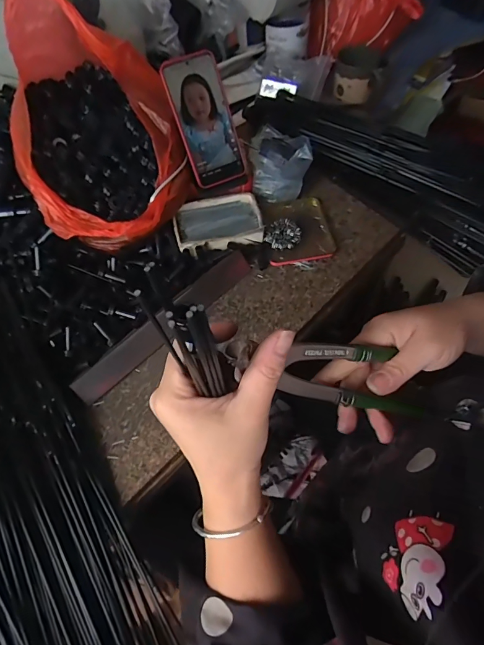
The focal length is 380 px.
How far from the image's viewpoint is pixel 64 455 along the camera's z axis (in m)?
0.42

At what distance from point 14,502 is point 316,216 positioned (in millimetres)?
543

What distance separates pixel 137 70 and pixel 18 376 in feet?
1.43

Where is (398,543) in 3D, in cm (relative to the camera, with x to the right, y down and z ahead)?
(9.5, 13.5, 23.3)

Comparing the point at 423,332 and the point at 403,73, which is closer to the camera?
the point at 423,332

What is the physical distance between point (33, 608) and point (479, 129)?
5.437 feet

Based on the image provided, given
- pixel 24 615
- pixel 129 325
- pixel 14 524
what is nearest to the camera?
pixel 24 615

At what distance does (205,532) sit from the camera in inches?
9.89

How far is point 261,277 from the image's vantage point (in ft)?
1.83

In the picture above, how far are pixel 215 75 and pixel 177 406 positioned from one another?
48.7cm

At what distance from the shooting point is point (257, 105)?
0.67 meters

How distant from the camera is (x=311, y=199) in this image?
0.62m

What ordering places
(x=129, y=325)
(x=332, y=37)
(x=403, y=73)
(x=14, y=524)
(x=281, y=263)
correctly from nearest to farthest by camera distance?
(x=14, y=524) → (x=129, y=325) → (x=281, y=263) → (x=332, y=37) → (x=403, y=73)

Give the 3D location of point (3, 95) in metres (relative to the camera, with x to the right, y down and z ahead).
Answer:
(-0.414, -0.394, 0.661)

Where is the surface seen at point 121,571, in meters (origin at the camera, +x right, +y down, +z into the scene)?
(-0.122, 0.251, 0.385)

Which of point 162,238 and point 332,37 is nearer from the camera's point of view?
point 162,238

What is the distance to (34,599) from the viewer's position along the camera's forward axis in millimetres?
353

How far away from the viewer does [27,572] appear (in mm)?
362

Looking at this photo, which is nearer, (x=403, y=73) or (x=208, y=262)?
(x=208, y=262)

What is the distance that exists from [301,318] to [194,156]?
279 mm

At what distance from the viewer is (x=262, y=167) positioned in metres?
0.61

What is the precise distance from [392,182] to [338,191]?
0.08 m

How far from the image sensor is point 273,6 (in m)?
0.71
